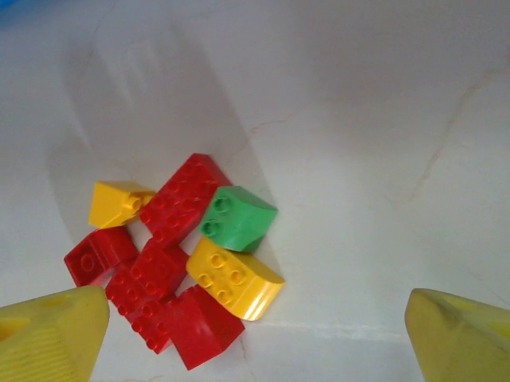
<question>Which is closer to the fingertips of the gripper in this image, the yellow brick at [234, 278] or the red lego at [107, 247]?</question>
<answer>the yellow brick</answer>
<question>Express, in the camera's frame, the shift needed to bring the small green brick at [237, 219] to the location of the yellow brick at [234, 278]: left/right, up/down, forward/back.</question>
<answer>left by 2mm, down by 37mm, forward by 8mm</answer>
